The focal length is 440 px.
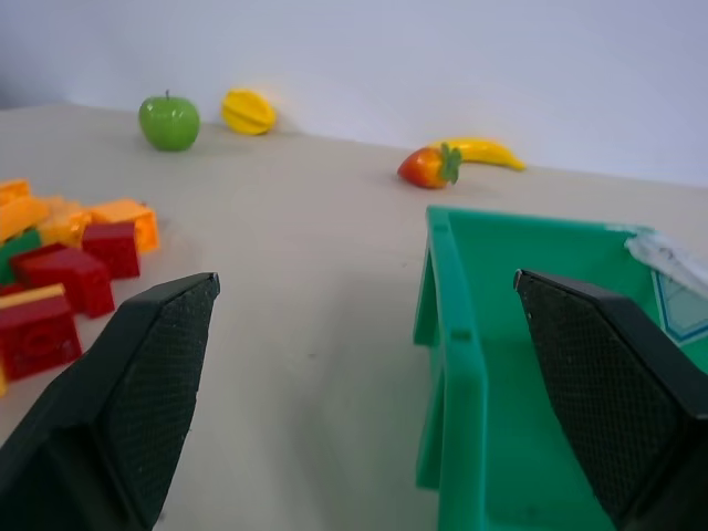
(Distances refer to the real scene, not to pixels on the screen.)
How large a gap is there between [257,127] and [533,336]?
2.138 feet

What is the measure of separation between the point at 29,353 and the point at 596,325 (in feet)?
0.80

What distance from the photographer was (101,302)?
0.851ft

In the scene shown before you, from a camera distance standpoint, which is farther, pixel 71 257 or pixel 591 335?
pixel 71 257

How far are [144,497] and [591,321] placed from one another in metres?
0.08

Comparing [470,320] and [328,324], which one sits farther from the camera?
[328,324]

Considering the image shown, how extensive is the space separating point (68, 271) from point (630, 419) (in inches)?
10.81

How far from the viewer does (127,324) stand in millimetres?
70

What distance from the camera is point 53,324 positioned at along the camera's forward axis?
0.21 meters

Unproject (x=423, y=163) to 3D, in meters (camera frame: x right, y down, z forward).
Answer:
(0.086, -0.116, 0.498)

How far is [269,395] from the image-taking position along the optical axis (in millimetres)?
221

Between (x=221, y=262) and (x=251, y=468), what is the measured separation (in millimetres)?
184

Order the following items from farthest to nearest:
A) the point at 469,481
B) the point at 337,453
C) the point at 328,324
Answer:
the point at 328,324 → the point at 337,453 → the point at 469,481

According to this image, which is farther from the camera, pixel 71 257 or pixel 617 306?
pixel 71 257

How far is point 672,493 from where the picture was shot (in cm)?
6.0

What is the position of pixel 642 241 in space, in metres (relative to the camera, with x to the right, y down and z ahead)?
(0.153, -0.012, 0.225)

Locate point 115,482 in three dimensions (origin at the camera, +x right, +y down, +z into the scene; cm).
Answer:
(-3.2, 3.0, 6.0)

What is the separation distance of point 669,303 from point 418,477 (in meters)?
0.16

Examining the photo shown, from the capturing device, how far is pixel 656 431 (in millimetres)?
60

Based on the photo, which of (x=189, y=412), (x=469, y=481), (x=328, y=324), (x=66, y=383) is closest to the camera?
(x=66, y=383)

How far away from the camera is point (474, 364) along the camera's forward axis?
0.12 metres

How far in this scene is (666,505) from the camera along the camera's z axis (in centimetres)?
6.0

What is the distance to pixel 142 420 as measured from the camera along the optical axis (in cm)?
6.5
